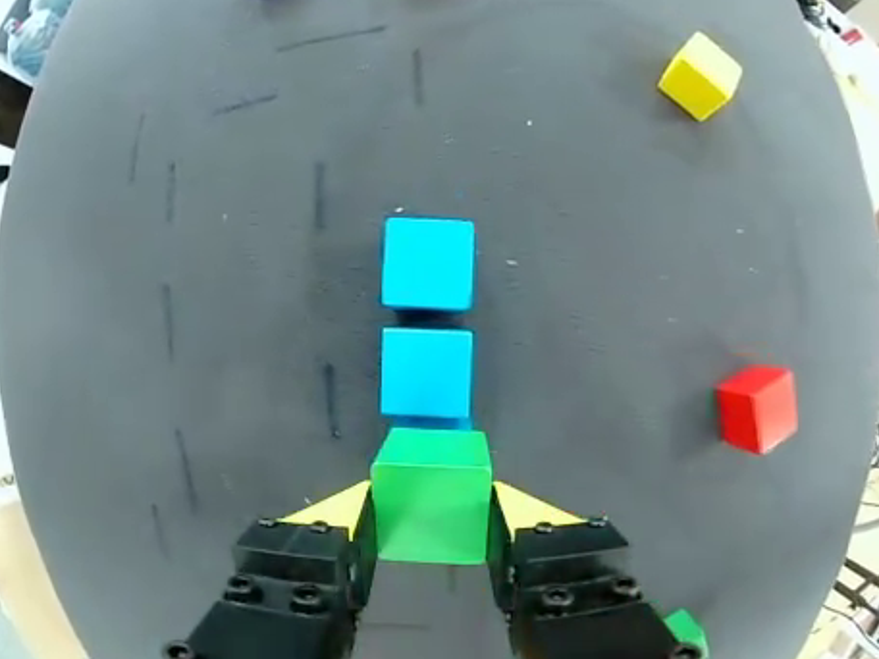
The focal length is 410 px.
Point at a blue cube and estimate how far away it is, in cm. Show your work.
Position in the image: (426, 253)
Endpoints: (384, 264), (473, 264)
Apparent span = 473 - 384 = 89 px
Actual span: about 3.0 cm
Depth = focal length * actual span / apparent span = 410 * 3.0 / 89 = 13.8 cm
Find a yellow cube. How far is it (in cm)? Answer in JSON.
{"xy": [702, 76], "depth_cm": 12.8}
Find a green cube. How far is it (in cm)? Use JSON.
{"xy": [432, 474], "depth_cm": 9.8}
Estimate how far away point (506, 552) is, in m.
0.076
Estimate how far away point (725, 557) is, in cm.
16.0
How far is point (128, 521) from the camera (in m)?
0.172
